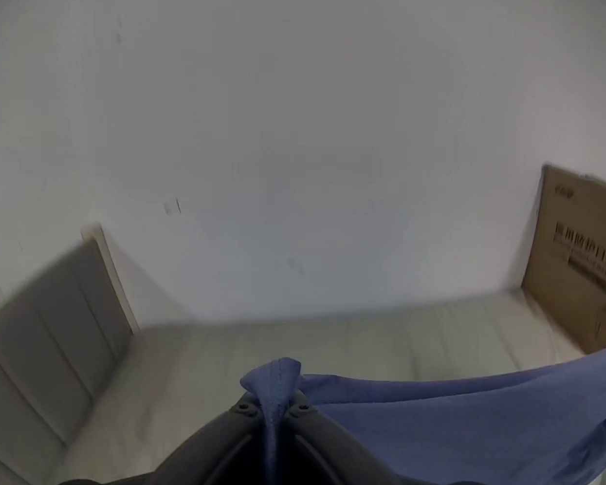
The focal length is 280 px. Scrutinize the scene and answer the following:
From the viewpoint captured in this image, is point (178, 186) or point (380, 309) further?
point (380, 309)

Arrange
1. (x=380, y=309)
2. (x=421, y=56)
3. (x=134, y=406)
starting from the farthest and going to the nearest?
(x=380, y=309)
(x=421, y=56)
(x=134, y=406)

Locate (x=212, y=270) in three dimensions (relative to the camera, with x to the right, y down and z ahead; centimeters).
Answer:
(-27.0, 8.2, 79.8)

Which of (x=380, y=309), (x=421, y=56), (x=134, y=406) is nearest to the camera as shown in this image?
(x=134, y=406)

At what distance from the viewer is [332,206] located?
759 mm

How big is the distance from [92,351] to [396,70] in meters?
1.118

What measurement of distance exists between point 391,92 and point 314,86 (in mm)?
206

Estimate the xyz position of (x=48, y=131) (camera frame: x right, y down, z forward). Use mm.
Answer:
(-788, -388, 586)

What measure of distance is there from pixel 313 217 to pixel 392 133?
32.1 centimetres

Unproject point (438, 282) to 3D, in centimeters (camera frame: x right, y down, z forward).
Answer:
(46.4, 12.4, 86.9)

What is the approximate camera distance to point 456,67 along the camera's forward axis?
2.084 feet

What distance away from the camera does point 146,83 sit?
595mm

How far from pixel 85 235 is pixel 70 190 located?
0.159 meters

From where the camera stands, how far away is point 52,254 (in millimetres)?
724

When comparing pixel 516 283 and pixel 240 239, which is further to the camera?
pixel 516 283

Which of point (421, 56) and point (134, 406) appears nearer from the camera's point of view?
point (134, 406)

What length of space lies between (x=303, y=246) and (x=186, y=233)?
34.2 centimetres

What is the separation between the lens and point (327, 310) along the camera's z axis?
0.870 meters

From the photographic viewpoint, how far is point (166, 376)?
610mm

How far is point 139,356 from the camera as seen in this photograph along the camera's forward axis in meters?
0.683

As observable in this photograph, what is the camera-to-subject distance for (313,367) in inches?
25.14

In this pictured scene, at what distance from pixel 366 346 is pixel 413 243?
343 mm

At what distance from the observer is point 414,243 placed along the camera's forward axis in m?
0.814
